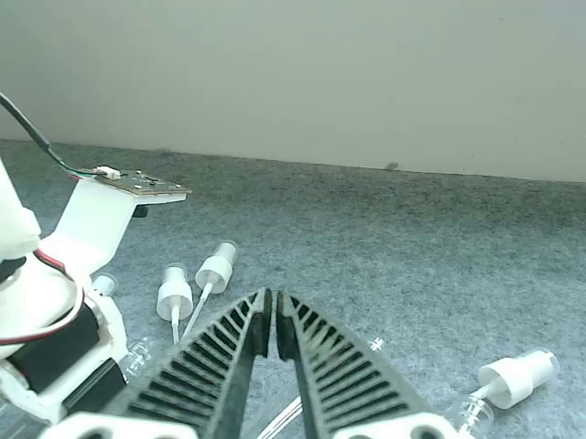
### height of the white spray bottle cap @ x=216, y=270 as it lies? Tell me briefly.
It's 2.1 cm tall.

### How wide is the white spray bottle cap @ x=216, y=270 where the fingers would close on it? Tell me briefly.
About 2.1 cm across.

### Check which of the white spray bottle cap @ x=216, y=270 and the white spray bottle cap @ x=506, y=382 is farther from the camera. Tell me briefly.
The white spray bottle cap @ x=216, y=270 is the farther one.

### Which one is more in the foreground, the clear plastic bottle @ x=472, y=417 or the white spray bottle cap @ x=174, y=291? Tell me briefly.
The clear plastic bottle, I think.

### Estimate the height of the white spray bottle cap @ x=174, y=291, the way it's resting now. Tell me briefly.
Its top is 2.2 cm up.

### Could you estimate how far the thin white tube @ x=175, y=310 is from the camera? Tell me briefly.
I'd estimate 26.7 cm.

